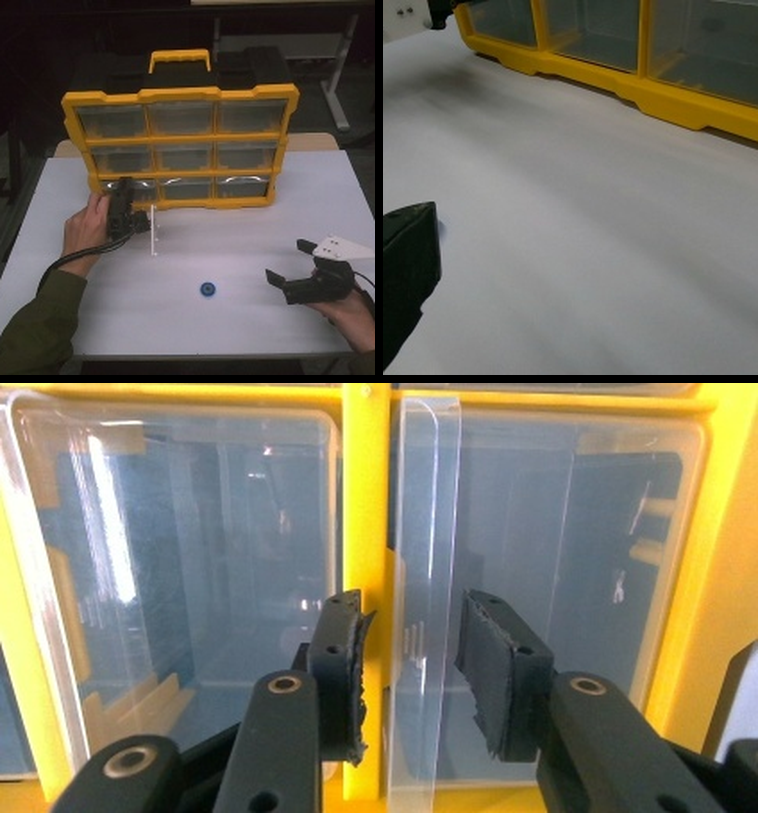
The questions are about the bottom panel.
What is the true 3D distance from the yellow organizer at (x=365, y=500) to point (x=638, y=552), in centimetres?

~8.3 cm

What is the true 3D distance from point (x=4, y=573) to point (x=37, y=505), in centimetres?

~2.0 cm

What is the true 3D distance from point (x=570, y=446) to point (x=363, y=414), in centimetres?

~5.8 cm

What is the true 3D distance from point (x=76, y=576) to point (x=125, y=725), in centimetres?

~5.0 cm

